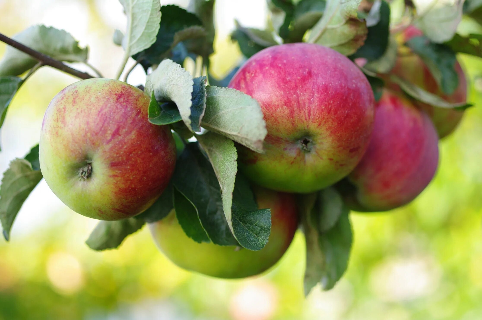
the apple on branch seen at 105,149 real width:
7.0cm
the apple on branch seen at 105,149 depth value:
28.7cm
the apple seen at 305,115 width:
7.9cm
far object the small green leaf seen at 222,167 vs the green leaf seen at 325,238:
the green leaf
width (the green leaf seen at 325,238):
3.0cm
distance the apple on branch seen at 105,149 to the small green leaf seen at 222,167:
5.6cm
